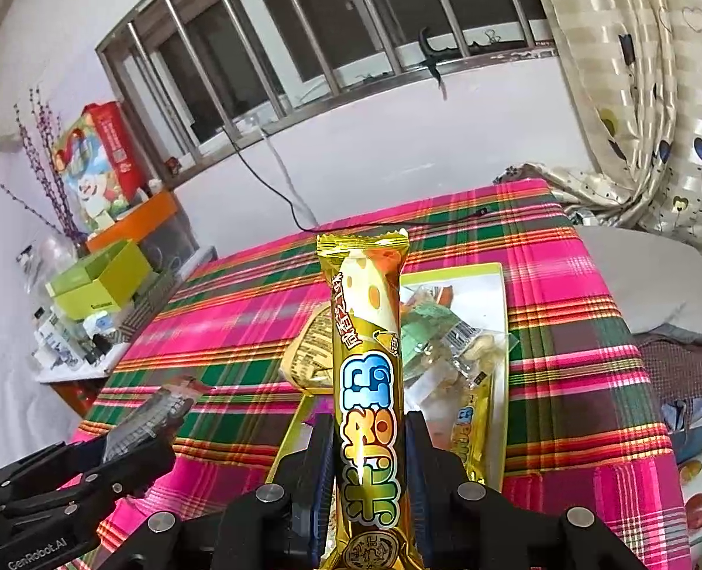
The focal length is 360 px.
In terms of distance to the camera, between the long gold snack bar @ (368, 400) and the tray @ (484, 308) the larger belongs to the tray.
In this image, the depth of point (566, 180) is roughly 59.6 cm.
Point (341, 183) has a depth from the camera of 80.7 cm.
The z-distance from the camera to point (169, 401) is 16.9 cm.
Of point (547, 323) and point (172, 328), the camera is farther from point (172, 328).
